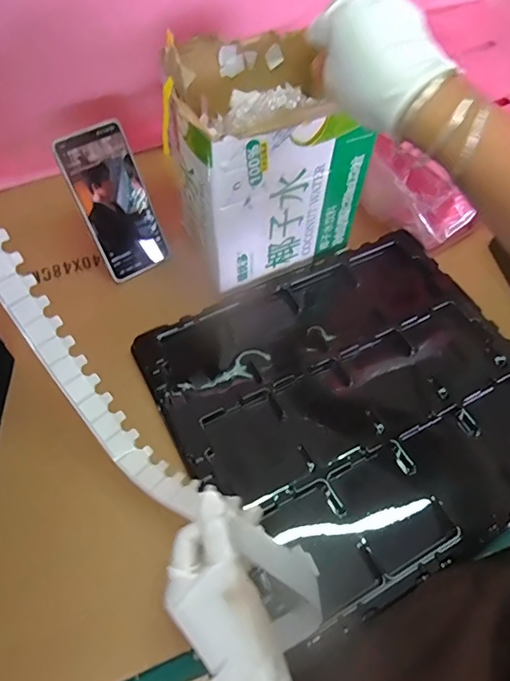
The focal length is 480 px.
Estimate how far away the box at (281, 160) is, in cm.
51.5
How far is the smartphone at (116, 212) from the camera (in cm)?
54.0
